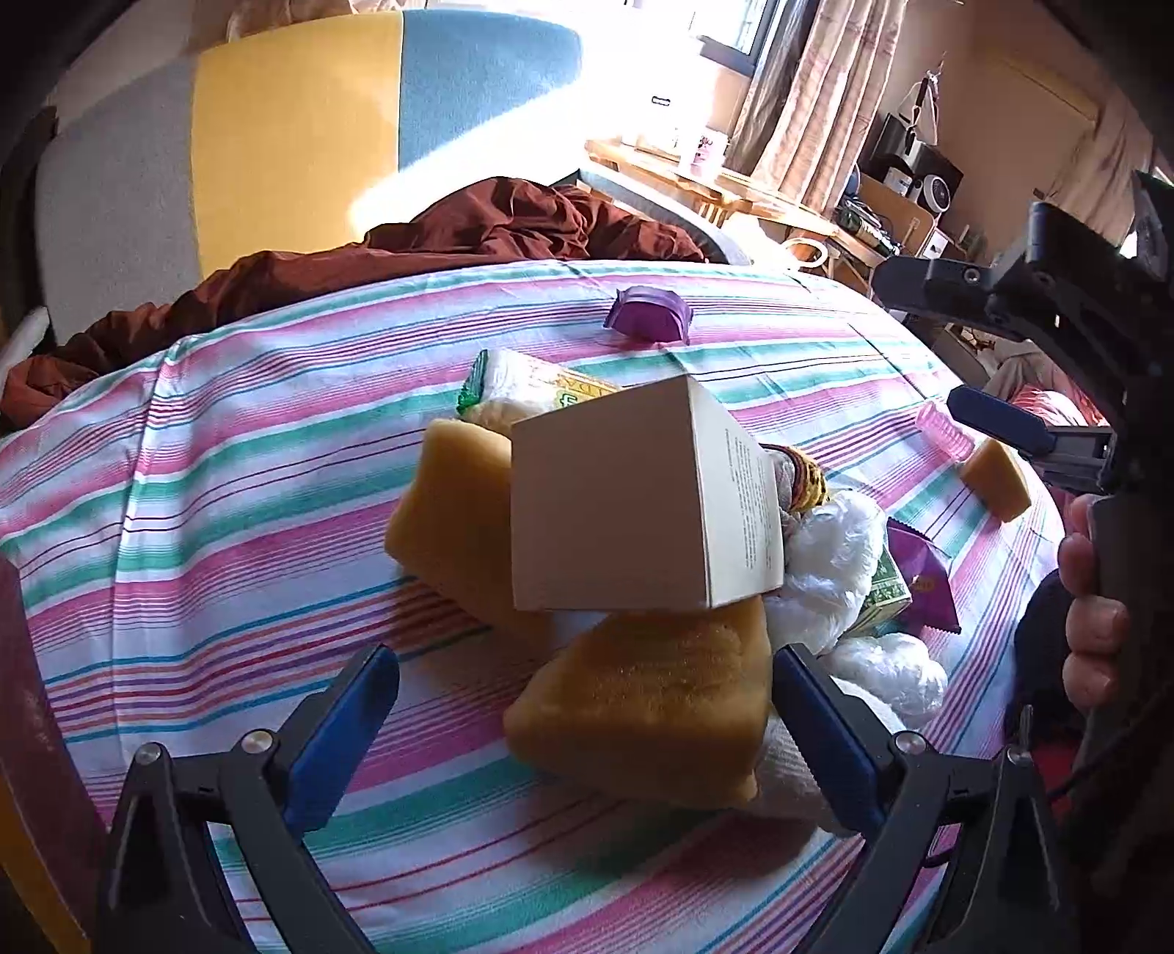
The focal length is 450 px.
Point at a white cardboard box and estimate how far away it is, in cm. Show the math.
Pixel: (642, 498)
Edges: (636, 387), (650, 608)
Apparent span = sqrt((650 - 636)^2 + (608 - 387)^2) = 221 px
Actual span ≈ 4.9 cm
Distance = focal length * actual span / apparent span = 450 * 4.9 / 221 = 10.0 cm
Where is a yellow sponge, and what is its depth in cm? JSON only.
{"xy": [654, 704], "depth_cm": 10.0}
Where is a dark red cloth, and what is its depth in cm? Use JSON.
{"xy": [495, 220], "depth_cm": 42.1}
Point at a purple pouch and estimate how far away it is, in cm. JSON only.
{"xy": [646, 312], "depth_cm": 29.0}
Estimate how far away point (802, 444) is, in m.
0.278
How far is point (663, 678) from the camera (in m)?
0.104
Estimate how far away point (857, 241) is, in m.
1.190
